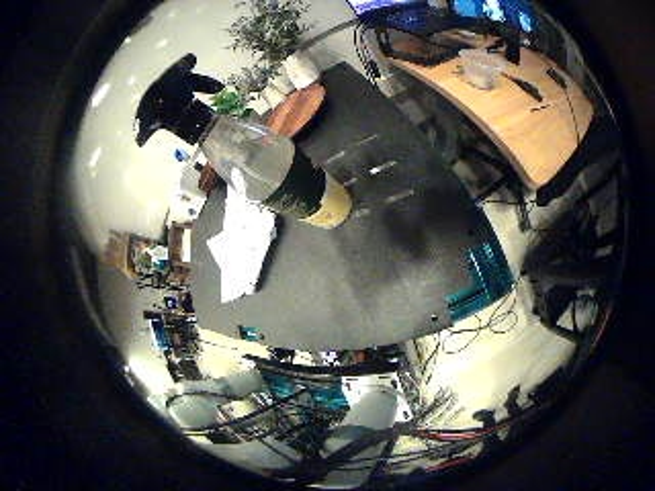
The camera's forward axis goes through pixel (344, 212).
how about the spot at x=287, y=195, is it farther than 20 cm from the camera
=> No
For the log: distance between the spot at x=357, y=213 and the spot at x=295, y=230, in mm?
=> About 139 mm apart.
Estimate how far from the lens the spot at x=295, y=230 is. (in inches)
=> Somewhere near 12.2 in.
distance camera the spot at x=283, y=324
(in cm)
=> Roughly 25.5 cm from the viewpoint.
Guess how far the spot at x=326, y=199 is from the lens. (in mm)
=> 197 mm, roughly.
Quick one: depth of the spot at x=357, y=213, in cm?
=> Estimated at 26.4 cm.
